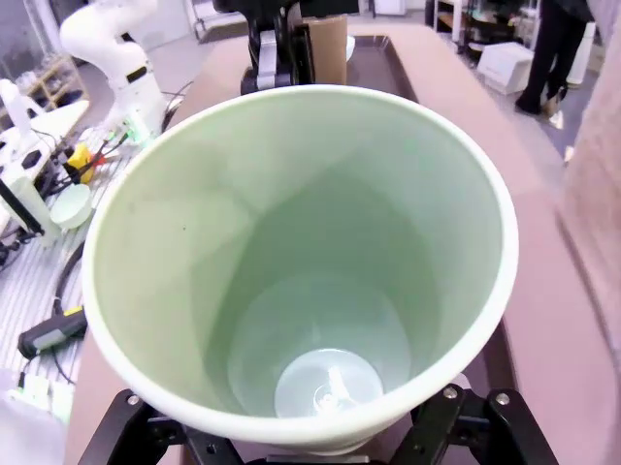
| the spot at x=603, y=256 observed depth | 12.1 in |
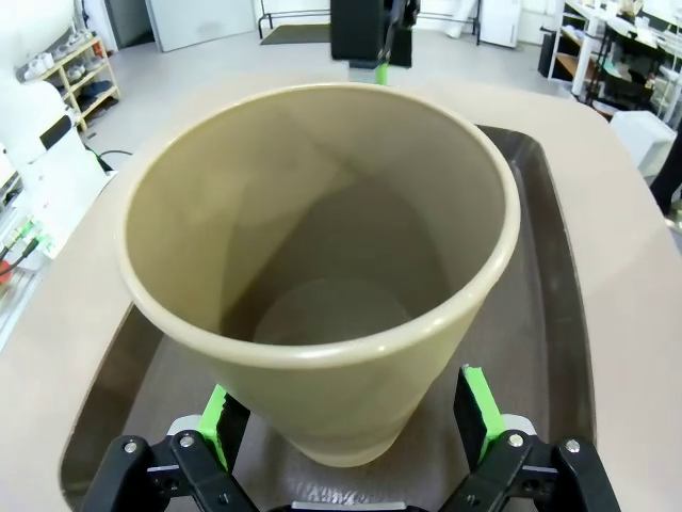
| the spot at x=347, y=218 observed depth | 5.5 in |
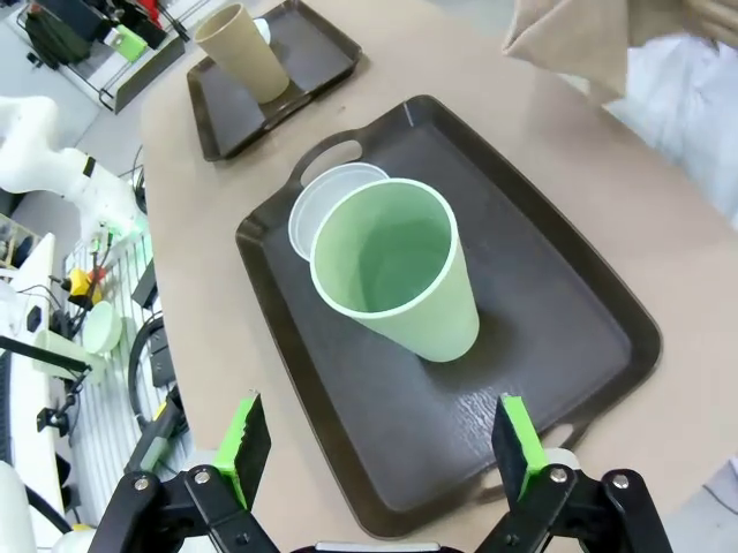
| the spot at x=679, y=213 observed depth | 12.5 in |
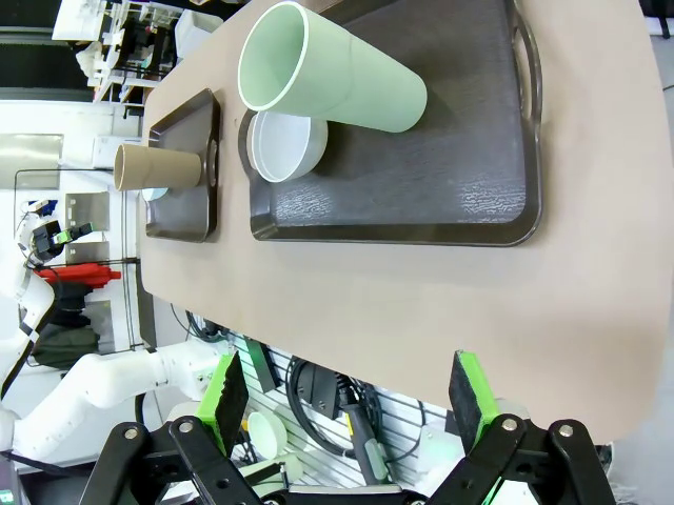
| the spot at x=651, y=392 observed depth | 8.4 in |
